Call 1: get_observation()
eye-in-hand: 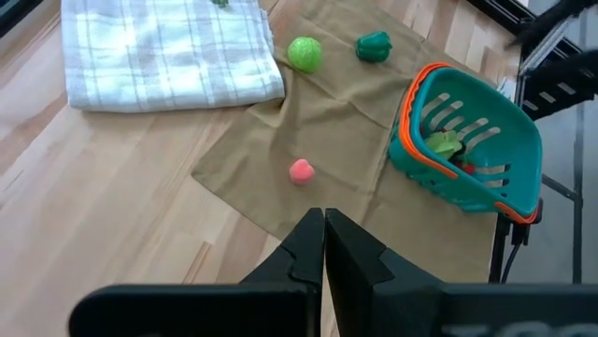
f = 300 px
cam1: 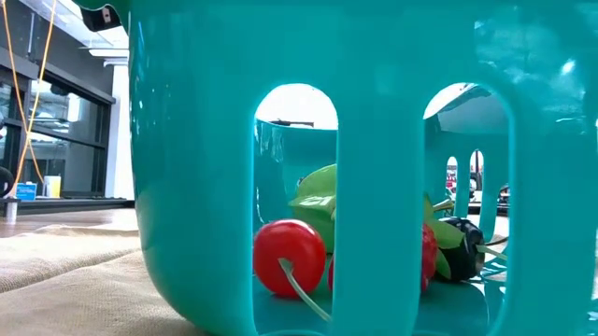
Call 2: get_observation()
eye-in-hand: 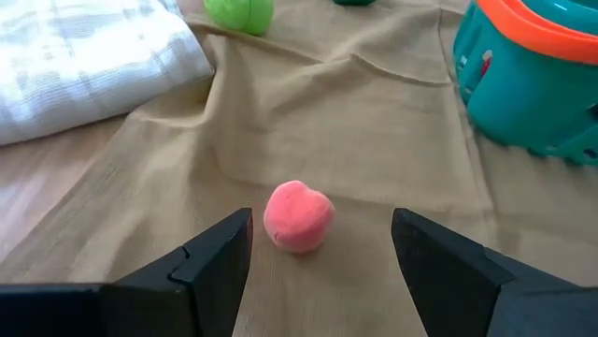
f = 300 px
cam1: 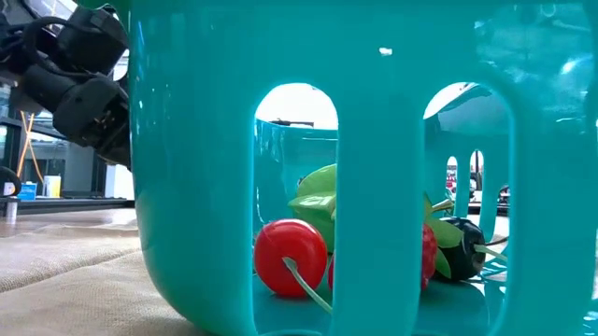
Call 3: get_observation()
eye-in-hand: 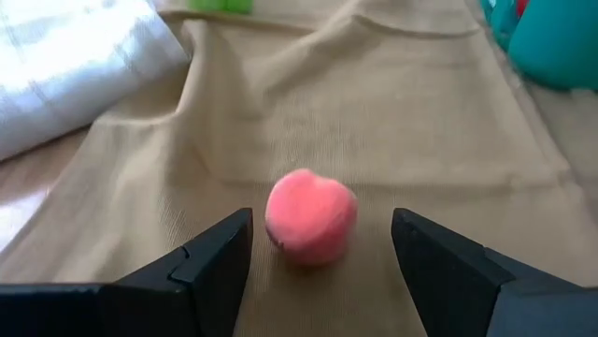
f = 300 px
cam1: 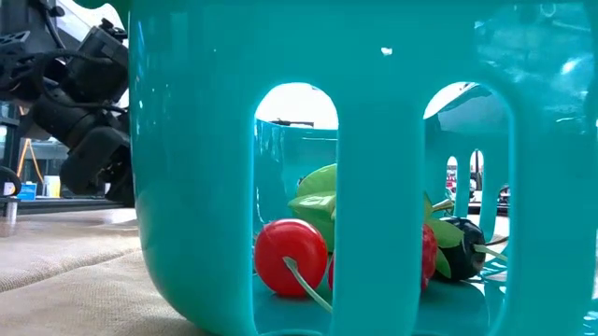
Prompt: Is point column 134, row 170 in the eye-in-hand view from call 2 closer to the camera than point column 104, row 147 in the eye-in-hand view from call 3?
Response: no

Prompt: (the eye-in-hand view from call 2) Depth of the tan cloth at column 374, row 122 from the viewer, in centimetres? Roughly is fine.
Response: 21 centimetres

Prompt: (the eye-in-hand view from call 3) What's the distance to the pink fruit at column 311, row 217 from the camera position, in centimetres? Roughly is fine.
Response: 10 centimetres

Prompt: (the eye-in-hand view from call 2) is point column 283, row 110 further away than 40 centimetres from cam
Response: no

